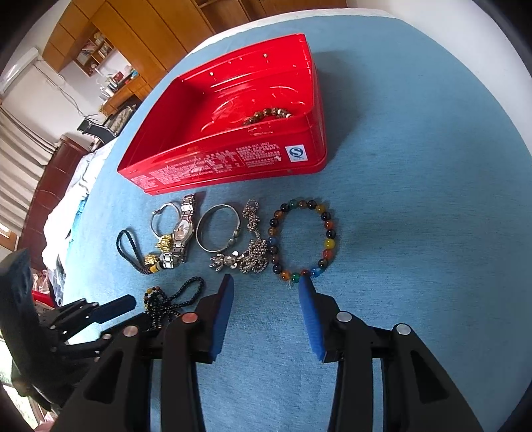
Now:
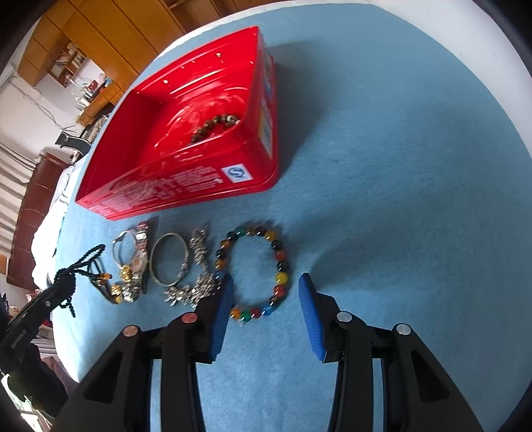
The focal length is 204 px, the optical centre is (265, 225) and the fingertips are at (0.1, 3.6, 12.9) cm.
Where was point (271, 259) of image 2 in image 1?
[320, 228]
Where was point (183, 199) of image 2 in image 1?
[236, 174]
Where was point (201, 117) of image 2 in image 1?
[248, 109]
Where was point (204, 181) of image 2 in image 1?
[265, 158]
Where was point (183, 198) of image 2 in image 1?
[236, 174]
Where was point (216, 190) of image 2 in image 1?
[272, 168]
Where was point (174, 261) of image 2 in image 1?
[222, 230]
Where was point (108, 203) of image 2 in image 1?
[156, 173]
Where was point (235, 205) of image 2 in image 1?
[287, 183]
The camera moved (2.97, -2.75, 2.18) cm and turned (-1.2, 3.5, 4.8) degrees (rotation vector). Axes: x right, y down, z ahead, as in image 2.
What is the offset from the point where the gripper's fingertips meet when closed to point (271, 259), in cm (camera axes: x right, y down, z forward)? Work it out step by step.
In image 1: (320, 228)
Lens distortion: small
With the camera's turn undone = (320, 228) rotated by (1.2, -3.5, -4.8) degrees = (307, 220)
Disparity in y = 220 − 259 = -39 px
Pixels from centre = 220 − 225 = -5 px
Depth = (focal length × move down − pixels from centre × move ahead) / disparity = (204 × (-2.75) − (-5) × 2.18) / (-39) = (-561 − (-10.9)) / (-39) = -550.1 / (-39) = 14.1 cm
Right of the camera = (x − centre x) × depth / focal length = (271 − 265) × 14.1 / 204 = 0.4 cm
Down from the camera = (y − centre y) × depth / focal length = (259 − 225) × 14.1 / 204 = 2.4 cm
Offset = (right, down, depth) − fingertips = (0.4, 2.4, 14.1) − (0.1, 3.6, 12.9) = (0.3, -1.2, 1.2) cm
Between the fingers? maybe
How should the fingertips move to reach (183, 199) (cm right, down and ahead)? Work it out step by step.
In image 1: (236, 174)
Lens distortion: too large to triangulate
Depth by eye ≈ 17.0 cm
Right of the camera ≈ -7.3 cm
Down from the camera ≈ -2.4 cm
Offset = (right, down, depth) − fingertips = (-7.3, -2.4, 17.0) − (0.1, 3.6, 12.9) = (-7.4, -6.0, 4.1) cm
Between the fingers? no
